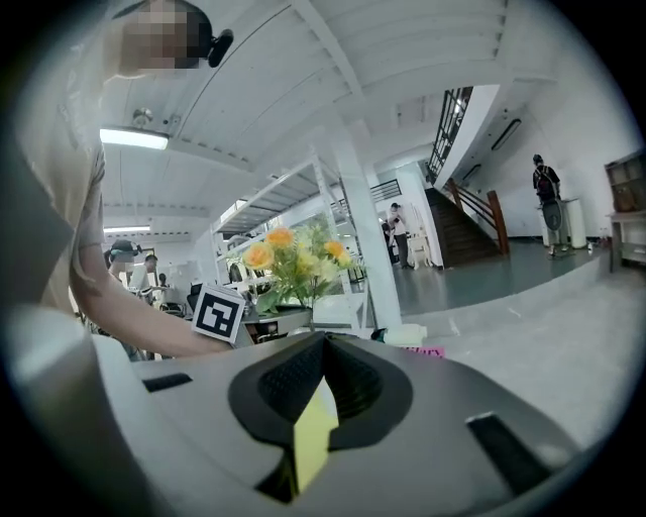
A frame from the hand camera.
How far is the surface at (444, 141) away from the surface at (433, 270)?
A. 2.1 metres B. 4.2 metres C. 8.6 metres
Answer:
B
distance from camera to the surface at (316, 159)?
A. 1.1 metres B. 2.1 metres
Answer:
A
Quick one: depth of the surface at (433, 270)?
A. 0.8 metres B. 2.8 metres C. 1.5 metres
Answer:
B
Tell me the distance from the viewpoint to the surface at (444, 141).
A. 1.0 metres B. 3.4 metres C. 6.1 metres D. 1.9 metres
Answer:
B
